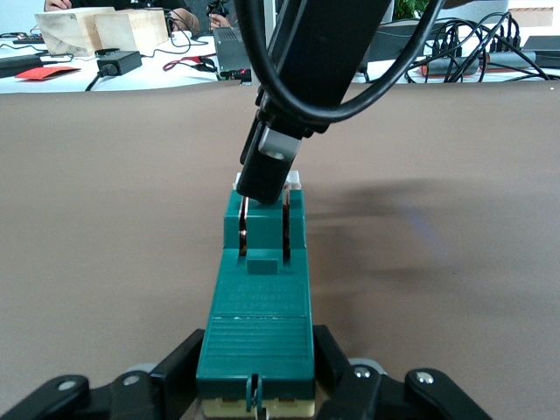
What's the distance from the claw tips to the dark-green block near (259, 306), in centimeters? 3.3 centimeters
